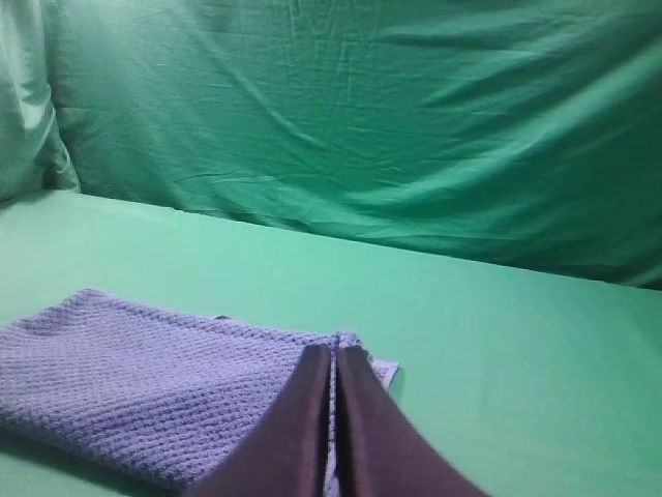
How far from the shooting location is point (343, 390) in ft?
0.313

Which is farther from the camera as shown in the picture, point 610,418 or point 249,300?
point 249,300

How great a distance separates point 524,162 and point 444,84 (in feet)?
0.504

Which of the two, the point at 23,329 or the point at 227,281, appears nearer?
the point at 23,329

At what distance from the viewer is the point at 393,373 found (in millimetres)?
509

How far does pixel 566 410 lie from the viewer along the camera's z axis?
0.472 metres

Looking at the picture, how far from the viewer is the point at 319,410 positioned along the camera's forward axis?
8.8cm

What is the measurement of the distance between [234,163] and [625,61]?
1.942 ft

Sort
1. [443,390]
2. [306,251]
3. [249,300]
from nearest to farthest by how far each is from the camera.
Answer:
[443,390] → [249,300] → [306,251]

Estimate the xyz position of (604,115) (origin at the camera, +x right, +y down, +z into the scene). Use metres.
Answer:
(0.342, -0.150, 0.643)

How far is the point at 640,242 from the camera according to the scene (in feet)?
2.244

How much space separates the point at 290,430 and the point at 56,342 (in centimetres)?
53.1

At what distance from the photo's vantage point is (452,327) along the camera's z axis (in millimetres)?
593

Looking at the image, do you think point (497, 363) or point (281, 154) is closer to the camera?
point (497, 363)

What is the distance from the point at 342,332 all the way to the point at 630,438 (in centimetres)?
26.4

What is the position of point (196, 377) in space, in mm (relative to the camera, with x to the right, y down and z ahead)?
(-123, 129, 466)

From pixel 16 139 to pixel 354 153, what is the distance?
0.598 meters

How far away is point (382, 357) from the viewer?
0.541 metres

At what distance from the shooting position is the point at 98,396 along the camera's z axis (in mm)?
445

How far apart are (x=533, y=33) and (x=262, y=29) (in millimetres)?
386

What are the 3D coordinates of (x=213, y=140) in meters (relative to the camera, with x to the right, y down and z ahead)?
(-0.203, -0.164, 0.883)

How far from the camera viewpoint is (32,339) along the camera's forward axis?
52.9cm

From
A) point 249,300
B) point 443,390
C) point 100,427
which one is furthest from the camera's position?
point 249,300
